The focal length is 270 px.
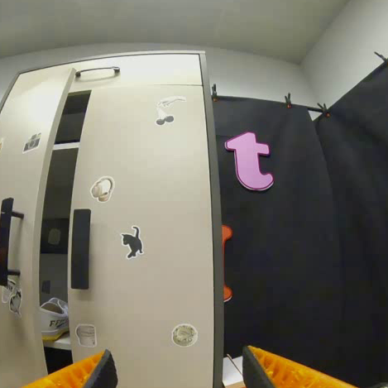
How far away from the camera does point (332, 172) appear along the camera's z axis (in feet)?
3.409

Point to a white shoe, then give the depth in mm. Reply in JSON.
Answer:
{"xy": [54, 318], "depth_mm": 426}

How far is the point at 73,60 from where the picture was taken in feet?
2.099

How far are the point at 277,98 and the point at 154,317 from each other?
1830 mm

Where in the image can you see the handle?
[5, 242]

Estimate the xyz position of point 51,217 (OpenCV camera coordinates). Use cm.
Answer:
(-45.5, 7.6, 75.1)

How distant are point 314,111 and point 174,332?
4.271 feet

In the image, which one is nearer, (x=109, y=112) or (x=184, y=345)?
(x=184, y=345)

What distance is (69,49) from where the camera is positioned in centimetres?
167.7

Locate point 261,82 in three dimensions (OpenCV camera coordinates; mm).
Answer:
(518, -969, 1794)

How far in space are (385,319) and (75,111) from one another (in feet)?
3.947

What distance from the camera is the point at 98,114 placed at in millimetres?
544

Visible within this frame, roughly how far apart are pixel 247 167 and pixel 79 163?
732 mm

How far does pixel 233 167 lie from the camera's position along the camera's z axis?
1070 mm

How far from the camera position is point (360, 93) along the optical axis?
871 millimetres

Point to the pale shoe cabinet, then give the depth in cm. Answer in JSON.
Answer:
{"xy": [149, 270], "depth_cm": 43.1}

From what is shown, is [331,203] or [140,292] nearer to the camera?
[140,292]

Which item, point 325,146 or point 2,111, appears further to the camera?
point 325,146

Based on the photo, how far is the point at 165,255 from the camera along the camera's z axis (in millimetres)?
442

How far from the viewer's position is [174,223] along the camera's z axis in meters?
0.464
